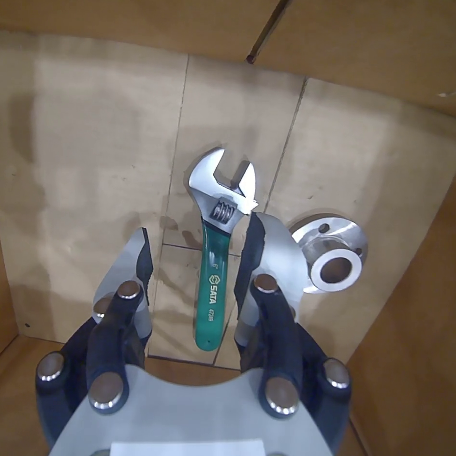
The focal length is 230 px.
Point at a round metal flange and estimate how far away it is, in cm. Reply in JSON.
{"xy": [333, 244], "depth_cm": 13.3}
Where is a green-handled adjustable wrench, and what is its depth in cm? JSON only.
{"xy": [224, 205], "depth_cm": 13.7}
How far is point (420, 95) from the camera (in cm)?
9.9
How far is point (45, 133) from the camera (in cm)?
12.9
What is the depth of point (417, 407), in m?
0.128
